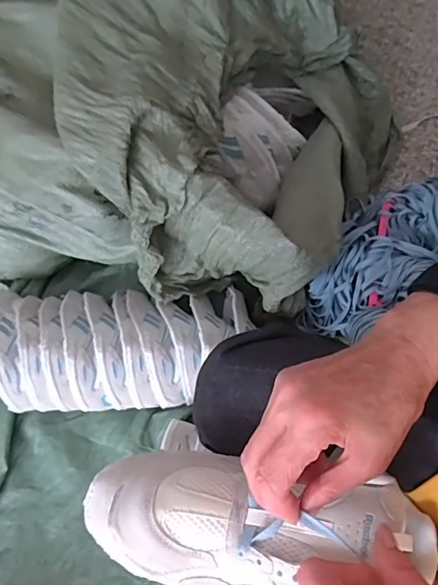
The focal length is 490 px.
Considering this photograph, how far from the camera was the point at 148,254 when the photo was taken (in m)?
0.746

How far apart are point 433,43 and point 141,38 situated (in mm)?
831

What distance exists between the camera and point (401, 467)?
1.121ft

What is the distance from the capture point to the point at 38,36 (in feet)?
2.849

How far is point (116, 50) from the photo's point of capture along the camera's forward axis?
0.769 meters

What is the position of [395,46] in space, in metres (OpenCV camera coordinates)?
(0.442, -0.581, 1.217)

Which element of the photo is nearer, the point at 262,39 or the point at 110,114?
the point at 110,114

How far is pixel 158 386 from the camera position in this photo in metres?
0.765

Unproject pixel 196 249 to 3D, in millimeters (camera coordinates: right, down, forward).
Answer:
(-22, -54, 750)

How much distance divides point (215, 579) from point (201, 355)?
435 mm

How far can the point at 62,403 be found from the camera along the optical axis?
2.643 feet

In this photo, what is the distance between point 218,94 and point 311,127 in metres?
0.331

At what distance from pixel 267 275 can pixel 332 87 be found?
45.3 cm

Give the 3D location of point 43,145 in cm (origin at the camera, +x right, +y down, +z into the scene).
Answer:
(-21.4, -18.1, 74.2)

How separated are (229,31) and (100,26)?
184 mm

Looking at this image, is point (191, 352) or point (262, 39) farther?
point (262, 39)

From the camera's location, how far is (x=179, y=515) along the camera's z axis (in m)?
0.315

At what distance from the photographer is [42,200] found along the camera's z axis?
31.02 inches

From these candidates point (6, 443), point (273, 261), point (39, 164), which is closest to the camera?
point (273, 261)

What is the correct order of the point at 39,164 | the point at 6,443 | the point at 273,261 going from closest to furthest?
the point at 273,261
the point at 39,164
the point at 6,443

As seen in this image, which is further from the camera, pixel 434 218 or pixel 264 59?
pixel 264 59

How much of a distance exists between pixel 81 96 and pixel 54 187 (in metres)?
0.124

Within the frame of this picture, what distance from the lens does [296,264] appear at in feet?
2.171
